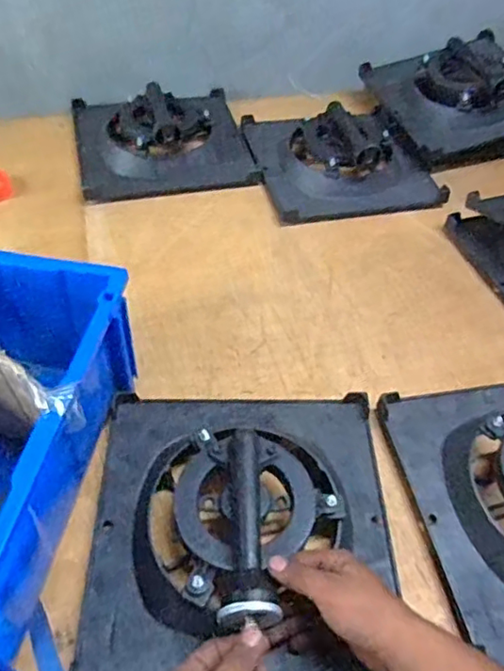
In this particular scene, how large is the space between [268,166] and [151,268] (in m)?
0.308

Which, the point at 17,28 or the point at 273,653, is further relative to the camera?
the point at 17,28

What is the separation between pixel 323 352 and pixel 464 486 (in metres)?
0.241

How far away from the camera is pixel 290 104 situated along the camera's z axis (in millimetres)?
1090

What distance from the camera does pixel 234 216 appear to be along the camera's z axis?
94.2 cm

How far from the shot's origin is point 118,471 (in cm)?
62.1

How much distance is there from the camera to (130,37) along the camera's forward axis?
40.38 inches

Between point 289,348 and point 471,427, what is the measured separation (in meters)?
0.245

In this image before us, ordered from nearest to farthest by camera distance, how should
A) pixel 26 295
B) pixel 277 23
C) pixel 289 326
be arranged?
1. pixel 26 295
2. pixel 289 326
3. pixel 277 23

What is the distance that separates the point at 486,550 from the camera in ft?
1.946

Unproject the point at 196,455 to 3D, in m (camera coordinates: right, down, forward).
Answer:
(-0.056, 0.122, 0.602)

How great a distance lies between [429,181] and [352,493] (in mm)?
597

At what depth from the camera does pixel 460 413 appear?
0.705 metres

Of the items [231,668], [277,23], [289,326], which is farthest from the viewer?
[277,23]

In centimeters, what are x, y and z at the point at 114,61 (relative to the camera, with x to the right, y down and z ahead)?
(-24.8, -49.5, 104.6)

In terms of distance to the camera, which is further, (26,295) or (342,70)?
(342,70)

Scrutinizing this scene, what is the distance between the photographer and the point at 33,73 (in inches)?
40.71

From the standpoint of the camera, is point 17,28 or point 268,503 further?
point 17,28

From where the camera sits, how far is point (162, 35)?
1.039 m

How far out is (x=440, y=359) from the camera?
30.57 inches

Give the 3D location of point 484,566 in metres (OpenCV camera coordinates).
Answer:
(0.232, 0.230, 0.588)

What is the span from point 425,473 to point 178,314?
37.4 cm

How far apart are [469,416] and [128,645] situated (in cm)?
44.1
